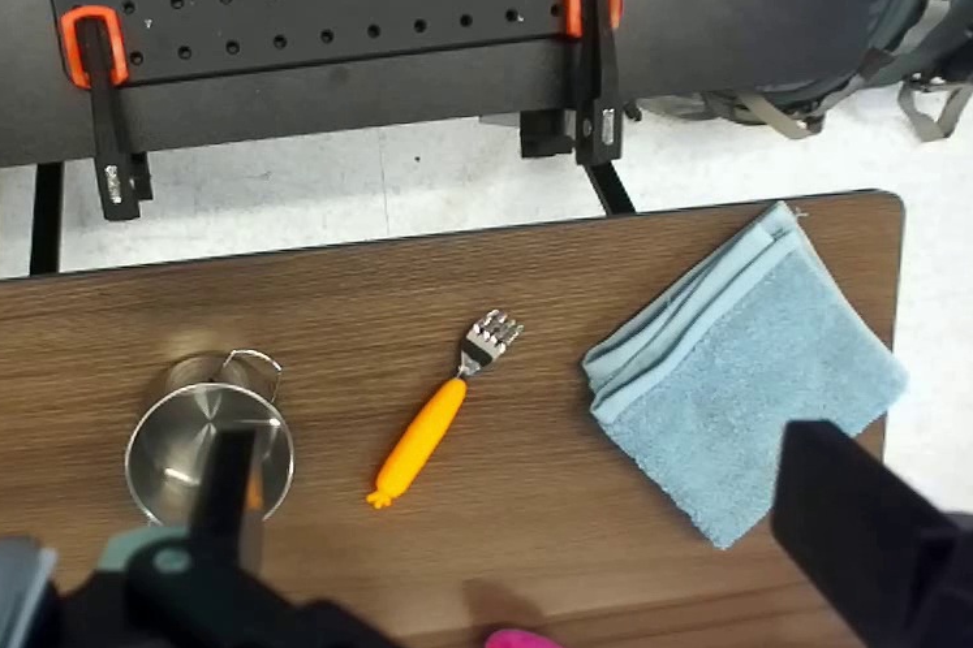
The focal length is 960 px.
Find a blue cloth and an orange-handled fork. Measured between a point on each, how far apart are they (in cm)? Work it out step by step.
Blue cloth: pixel (744, 381), depth: about 61.6 cm
Orange-handled fork: pixel (438, 411), depth: about 61.6 cm
Offset in the image plane: about 19.8 cm
Depth offset = 61.6 - 61.6 = 0.0 cm
Total distance = sqrt(offset in the image plane^2 + depth offset^2) = sqrt(19.8^2 + 0.0^2) = 19.8 cm
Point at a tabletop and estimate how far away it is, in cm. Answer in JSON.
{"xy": [358, 298], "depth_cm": 60.1}
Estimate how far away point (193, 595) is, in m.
0.11
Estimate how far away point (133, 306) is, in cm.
58.7
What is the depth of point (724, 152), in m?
1.35
